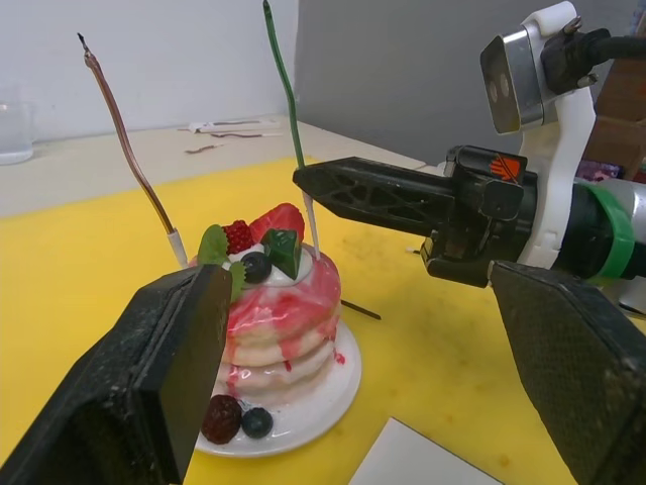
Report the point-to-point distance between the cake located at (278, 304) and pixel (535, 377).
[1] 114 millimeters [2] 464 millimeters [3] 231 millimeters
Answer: 1
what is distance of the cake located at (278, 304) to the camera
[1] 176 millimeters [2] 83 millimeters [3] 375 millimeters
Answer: 1
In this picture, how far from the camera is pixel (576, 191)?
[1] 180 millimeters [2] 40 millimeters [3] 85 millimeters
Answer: 1
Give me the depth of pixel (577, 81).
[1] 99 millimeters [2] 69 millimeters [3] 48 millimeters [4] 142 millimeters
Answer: 4
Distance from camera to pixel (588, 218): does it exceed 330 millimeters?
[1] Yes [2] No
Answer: 2
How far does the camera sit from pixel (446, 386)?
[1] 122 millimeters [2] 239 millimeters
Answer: 2
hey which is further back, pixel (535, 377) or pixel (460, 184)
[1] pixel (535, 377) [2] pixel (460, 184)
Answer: 2
